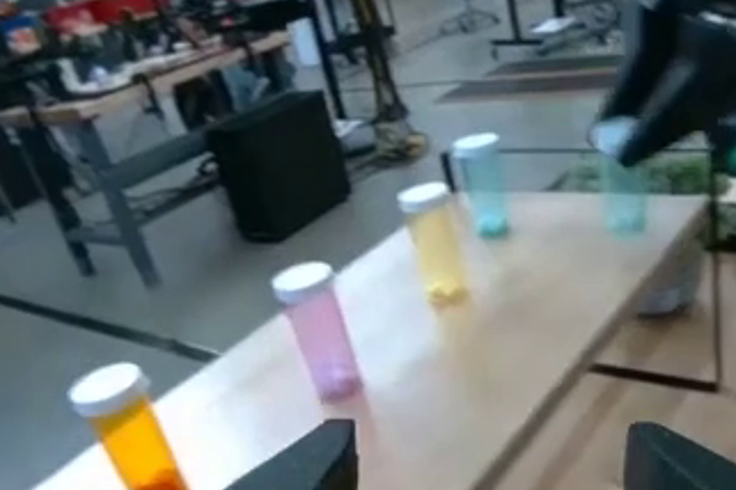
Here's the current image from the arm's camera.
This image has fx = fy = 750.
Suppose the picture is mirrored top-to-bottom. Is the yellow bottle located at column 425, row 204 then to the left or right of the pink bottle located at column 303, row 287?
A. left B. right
B
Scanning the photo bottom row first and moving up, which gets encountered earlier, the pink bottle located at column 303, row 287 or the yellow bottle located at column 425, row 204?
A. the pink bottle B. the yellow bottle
A
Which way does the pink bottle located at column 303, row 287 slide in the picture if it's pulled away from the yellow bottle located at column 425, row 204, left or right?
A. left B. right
A
